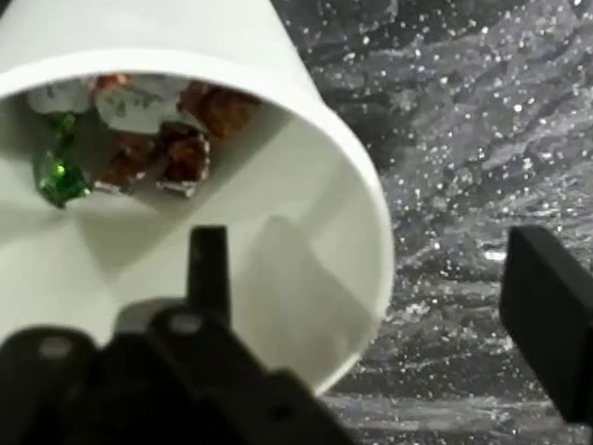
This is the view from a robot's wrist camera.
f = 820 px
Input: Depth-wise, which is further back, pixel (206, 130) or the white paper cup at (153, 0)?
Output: Pixel (206, 130), it's more distant.
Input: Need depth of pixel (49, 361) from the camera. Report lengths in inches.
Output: 4.3 inches from the camera.
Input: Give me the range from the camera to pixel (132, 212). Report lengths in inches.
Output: Somewhere near 8.3 inches.
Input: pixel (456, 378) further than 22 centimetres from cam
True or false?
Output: True
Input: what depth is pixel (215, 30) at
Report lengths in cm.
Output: Roughly 12.6 centimetres from the viewpoint.
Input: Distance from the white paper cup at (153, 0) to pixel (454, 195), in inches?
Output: Just about 6.6 inches.
